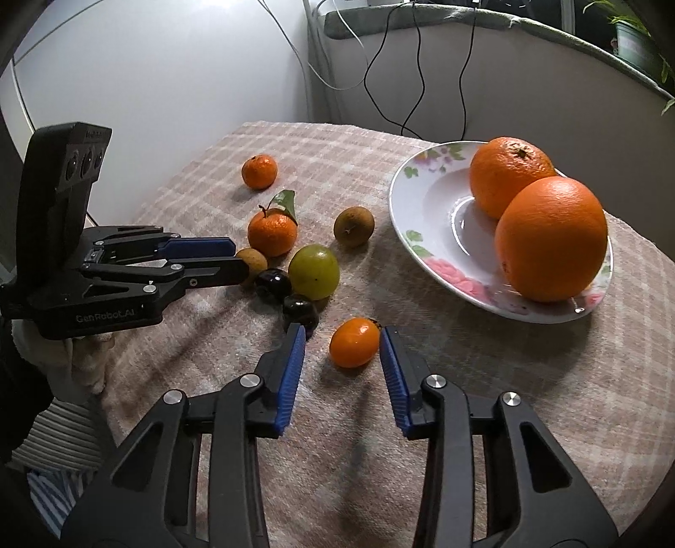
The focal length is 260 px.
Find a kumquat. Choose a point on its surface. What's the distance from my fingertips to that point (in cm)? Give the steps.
Where the fingertips would meet: pixel (340, 337), depth ≈ 12.9 cm
Kumquat: pixel (353, 342), depth ≈ 12.6 cm
Forward = object depth − fingertip depth = 12.6 − 12.9 = -0.3 cm
Right of the fingertips ≈ 0.6 cm
Down from the fingertips ≈ 0.2 cm
Total distance = √(forward² + right² + down²) = √((-0.3)² + 0.6² + 0.2²) = 0.7 cm
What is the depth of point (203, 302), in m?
0.18
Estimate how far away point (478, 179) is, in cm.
15.6
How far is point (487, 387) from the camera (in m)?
0.12
